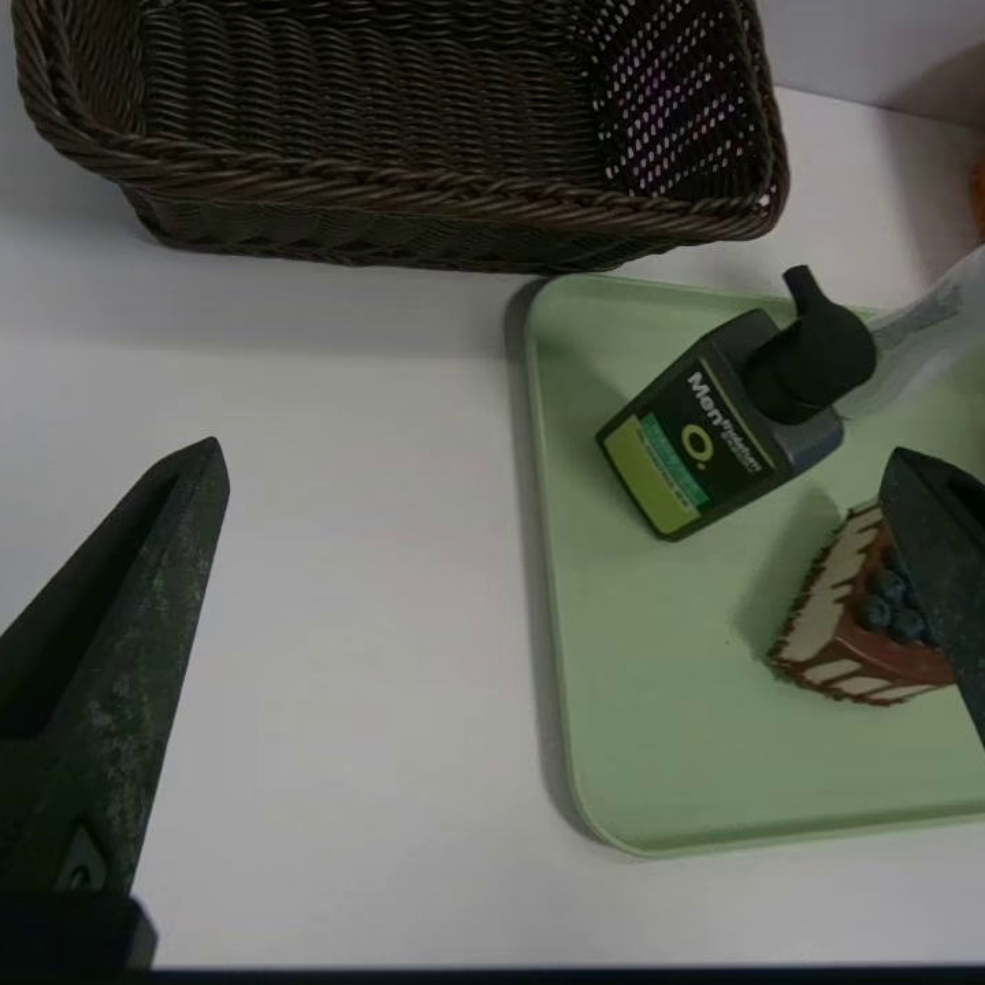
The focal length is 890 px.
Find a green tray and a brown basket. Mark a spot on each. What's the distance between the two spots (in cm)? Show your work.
Green tray: pixel (724, 761), depth ≈ 38.2 cm
Brown basket: pixel (468, 134), depth ≈ 44.8 cm
Difference across the image ≈ 31.9 cm
Depth difference = 44.8 - 38.2 = 6.6 cm
Distance = sqrt(difference across the image^2 + depth difference^2) = sqrt(31.9^2 + 6.6^2) = 32.6 cm
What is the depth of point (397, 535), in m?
0.373
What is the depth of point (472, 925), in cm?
32.9
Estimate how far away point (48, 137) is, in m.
0.280
